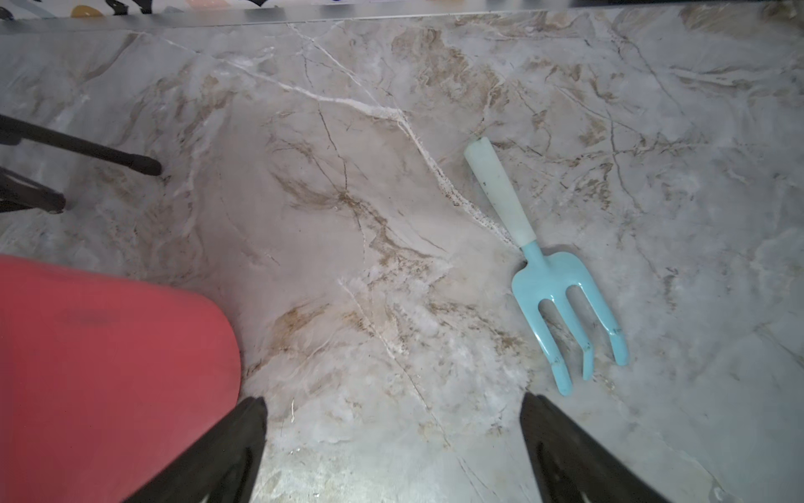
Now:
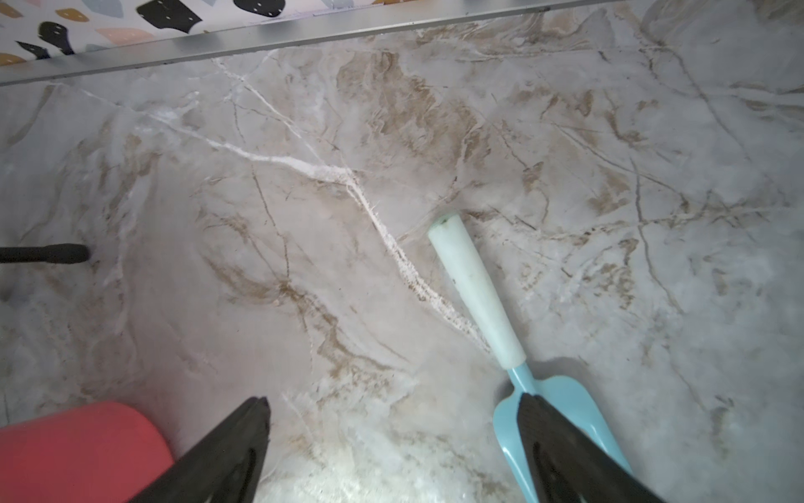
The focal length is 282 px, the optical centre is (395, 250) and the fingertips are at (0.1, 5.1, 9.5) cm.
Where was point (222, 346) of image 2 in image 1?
[285, 243]
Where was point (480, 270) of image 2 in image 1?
[504, 174]
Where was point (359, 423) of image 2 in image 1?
[403, 299]
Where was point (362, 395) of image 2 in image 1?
[406, 278]
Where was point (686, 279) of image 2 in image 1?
[645, 190]
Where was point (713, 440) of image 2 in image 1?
[665, 298]
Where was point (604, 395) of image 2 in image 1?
[591, 270]
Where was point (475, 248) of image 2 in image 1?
[500, 161]
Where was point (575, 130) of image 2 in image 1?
[568, 89]
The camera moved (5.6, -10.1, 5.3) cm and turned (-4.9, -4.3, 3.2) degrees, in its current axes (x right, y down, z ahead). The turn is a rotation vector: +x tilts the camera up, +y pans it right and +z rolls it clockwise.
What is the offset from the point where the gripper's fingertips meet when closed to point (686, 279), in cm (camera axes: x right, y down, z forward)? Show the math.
Same point in image 1: (645, 190)
Lens distortion: small
Without the rotation = (645, 190) rotated by (4.9, 4.3, -3.2) degrees = (688, 143)
Parallax in y = 143 - 279 = -136 px
Pixels from centre = 143 - 250 = -107 px
Depth = (focal length * move down - pixels from centre * move ahead) / parallax = (282 * (-10.1) - (-107) * 5.3) / (-136) = (-2848.2 - (-567.1)) / (-136) = -2281.1 / (-136) = 16.8 cm
Right of the camera = (x - centre x) * depth / focal length = (686 - 395) * 16.8 / 282 = 17.3 cm
Down from the camera = (y - centre y) * depth / focal length = (279 - 250) * 16.8 / 282 = 1.7 cm
From the fingertips = (right, down, depth) - fingertips = (17.3, 1.7, 16.8) - (0.1, 5.1, 9.5) = (17.2, -3.4, 7.3) cm
Between the fingers? no
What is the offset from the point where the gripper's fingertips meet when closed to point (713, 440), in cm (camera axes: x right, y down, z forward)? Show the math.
Same point in image 1: (665, 298)
Lens distortion: small
Without the rotation = (665, 298) rotated by (4.9, 4.3, -3.2) degrees = (708, 260)
Parallax in y = 260 - 440 = -180 px
Pixels from centre = 260 - 250 = 10 px
Depth = (focal length * move down - pixels from centre * move ahead) / parallax = (282 * (-10.1) - 10 * 5.3) / (-180) = (-2848.2 - 53) / (-180) = -2901.2 / (-180) = 16.1 cm
Right of the camera ~ 18.2 cm
Down from the camera ~ 10.2 cm
From the fingertips = (right, down, depth) - fingertips = (18.2, 10.2, 16.1) - (0.1, 5.1, 9.5) = (18.1, 5.1, 6.6) cm
Between the fingers? no
